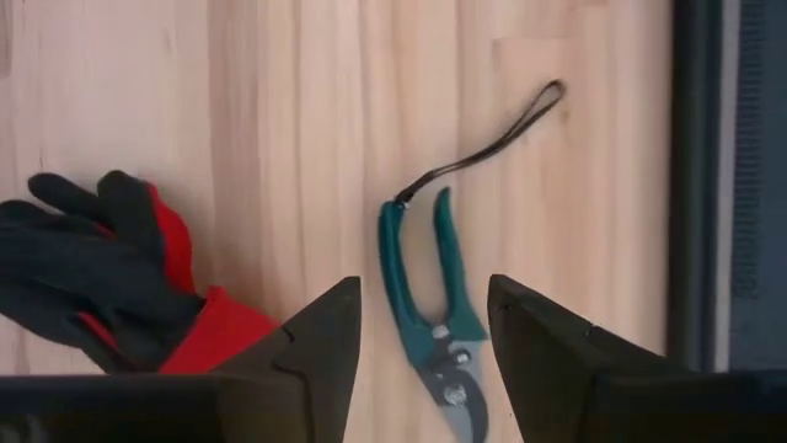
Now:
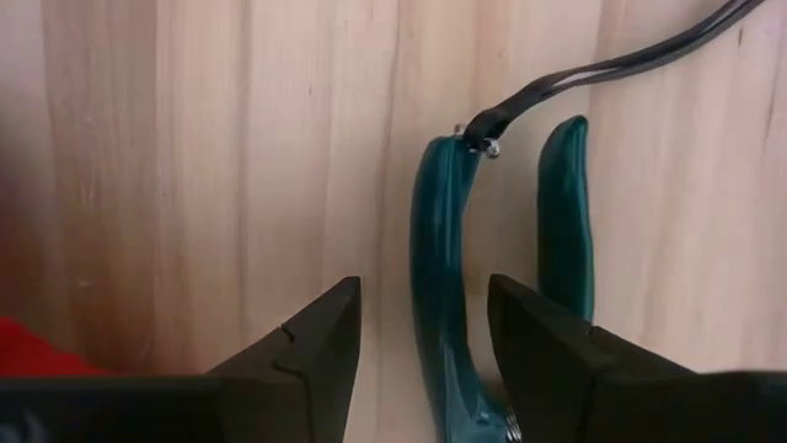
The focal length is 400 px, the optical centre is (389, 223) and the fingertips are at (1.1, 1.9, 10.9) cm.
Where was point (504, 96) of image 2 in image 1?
[414, 176]
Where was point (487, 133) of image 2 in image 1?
[404, 199]
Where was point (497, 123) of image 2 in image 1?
[408, 195]
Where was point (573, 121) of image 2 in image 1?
[444, 189]
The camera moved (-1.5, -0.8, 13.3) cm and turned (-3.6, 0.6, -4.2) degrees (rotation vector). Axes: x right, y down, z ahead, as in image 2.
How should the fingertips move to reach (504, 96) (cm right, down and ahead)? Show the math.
Same point in image 1: (414, 176)
Lens distortion: small
Without the rotation = (414, 176) rotated by (3.6, -0.6, 4.2) degrees = (414, 152)
Disparity in x = 414 - 504 = -90 px
Pixels from centre = 414 - 389 = 25 px
Depth = (focal length * move right - pixels from centre * move ahead) / disparity = (400 * (-1.5) - 25 * 13.3) / (-90) = (-600 - 332.5) / (-90) = -932.5 / (-90) = 10.4 cm
Right of the camera = (x - centre x) * depth / focal length = (504 - 389) * 10.4 / 400 = 3.0 cm
Down from the camera = (y - centre y) * depth / focal length = (96 - 223) * 10.4 / 400 = -3.3 cm
From the fingertips = (right, down, depth) - fingertips = (3.0, -3.3, 10.4) - (1.1, 1.9, 10.9) = (1.9, -5.2, -0.5) cm
Between the fingers? no
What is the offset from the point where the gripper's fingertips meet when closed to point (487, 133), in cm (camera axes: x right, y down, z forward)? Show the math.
Same point in image 1: (404, 199)
Lens distortion: small
Without the rotation = (404, 199) rotated by (3.6, -0.6, 4.2) degrees = (403, 175)
Disparity in x = 403 - 487 = -84 px
Pixels from centre = 403 - 389 = 14 px
Depth = (focal length * move right - pixels from centre * move ahead) / disparity = (400 * (-1.5) - 14 * 13.3) / (-84) = (-600 - 186.2) / (-84) = -786.2 / (-84) = 9.4 cm
Right of the camera = (x - centre x) * depth / focal length = (487 - 389) * 9.4 / 400 = 2.3 cm
Down from the camera = (y - centre y) * depth / focal length = (133 - 223) * 9.4 / 400 = -2.1 cm
From the fingertips = (right, down, depth) - fingertips = (2.3, -2.1, 9.4) - (1.1, 1.9, 10.9) = (1.2, -4.0, -1.5) cm
Between the fingers? no
